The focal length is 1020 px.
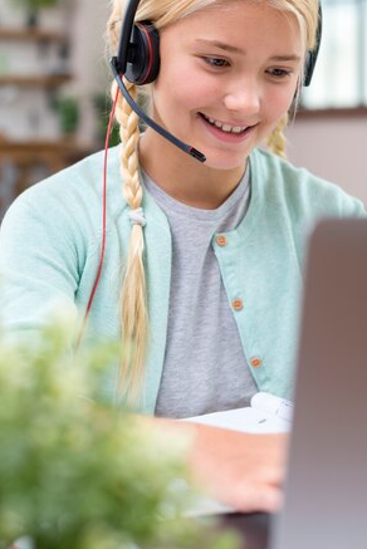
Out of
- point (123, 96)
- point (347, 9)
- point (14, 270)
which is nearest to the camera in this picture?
point (14, 270)

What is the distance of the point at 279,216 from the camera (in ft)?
4.39

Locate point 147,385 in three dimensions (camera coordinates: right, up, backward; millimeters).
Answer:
(-42, -130, -1206)

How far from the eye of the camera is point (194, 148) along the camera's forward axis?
1.21 meters

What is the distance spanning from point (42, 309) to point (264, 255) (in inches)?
15.1

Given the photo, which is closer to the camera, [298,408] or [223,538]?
[223,538]

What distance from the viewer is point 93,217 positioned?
1.23 metres

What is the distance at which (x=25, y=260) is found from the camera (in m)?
1.13

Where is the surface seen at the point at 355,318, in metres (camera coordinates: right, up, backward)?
(0.08, -0.02, -0.45)

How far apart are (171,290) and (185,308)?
0.03 meters

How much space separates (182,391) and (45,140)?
20.1 feet

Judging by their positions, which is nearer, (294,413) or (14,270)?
(294,413)

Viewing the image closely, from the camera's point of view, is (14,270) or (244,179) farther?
(244,179)

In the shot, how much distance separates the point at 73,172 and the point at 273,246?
272 mm

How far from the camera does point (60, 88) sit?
7395 millimetres

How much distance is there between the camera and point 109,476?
0.36 metres

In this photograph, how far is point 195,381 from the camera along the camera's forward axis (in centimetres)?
124

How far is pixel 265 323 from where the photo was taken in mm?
1271

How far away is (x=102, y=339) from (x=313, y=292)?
0.33 ft

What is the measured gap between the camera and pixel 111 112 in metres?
1.38

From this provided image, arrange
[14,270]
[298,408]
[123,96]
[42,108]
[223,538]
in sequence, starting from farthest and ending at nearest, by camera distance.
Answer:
[42,108] > [123,96] > [14,270] > [298,408] > [223,538]

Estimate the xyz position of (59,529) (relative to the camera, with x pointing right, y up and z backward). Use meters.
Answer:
(-0.04, -0.09, -0.37)

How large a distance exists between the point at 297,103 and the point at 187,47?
0.31 m
